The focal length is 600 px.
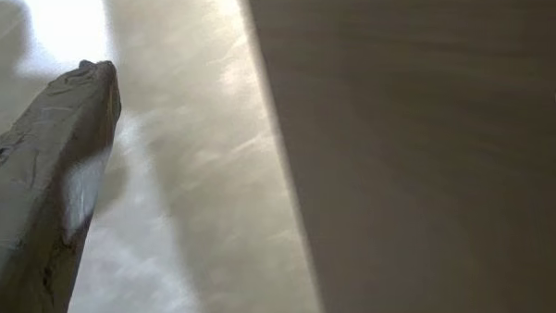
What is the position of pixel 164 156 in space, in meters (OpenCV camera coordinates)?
(-0.112, -0.001, 0.584)

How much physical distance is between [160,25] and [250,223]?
22.5 cm

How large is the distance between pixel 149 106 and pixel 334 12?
35.9cm

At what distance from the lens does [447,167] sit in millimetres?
201

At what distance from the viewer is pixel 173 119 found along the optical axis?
22.82 inches

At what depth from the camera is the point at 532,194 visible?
168 mm

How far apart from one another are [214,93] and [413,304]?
0.374 m

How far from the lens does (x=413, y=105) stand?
8.15 inches

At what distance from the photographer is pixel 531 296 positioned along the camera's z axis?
0.183 m

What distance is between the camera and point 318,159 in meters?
0.315

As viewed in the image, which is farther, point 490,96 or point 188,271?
point 188,271

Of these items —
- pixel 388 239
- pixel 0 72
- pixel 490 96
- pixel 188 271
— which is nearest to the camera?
pixel 490 96

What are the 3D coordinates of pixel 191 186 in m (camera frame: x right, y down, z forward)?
(-0.087, 0.029, 0.602)

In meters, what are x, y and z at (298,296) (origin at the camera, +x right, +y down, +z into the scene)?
(0.022, 0.156, 0.675)

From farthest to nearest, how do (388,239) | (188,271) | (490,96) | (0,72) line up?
(188,271), (0,72), (388,239), (490,96)

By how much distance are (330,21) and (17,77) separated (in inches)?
14.57

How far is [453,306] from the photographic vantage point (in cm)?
22.7

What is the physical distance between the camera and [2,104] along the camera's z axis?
1.705 feet

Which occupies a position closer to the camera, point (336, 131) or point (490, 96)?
point (490, 96)

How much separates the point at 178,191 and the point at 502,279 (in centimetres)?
43.9

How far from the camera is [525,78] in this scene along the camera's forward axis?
0.516ft

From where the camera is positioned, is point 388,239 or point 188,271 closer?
point 388,239
